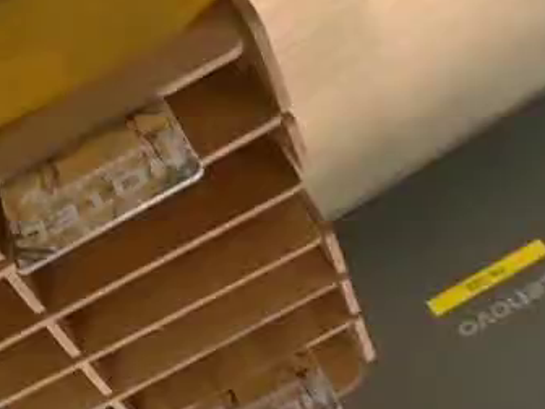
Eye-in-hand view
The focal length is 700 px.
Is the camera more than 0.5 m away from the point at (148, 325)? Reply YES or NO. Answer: NO
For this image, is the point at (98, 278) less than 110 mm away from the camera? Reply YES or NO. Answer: NO
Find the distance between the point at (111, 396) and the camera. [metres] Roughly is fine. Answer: Estimated at 0.25 m.
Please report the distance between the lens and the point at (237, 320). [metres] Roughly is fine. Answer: It's roughly 0.26 m from the lens.
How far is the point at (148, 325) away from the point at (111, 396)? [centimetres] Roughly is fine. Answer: Roughly 3 cm in a straight line.
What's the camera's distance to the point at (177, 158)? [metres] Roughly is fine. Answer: I'd say 0.20 m.
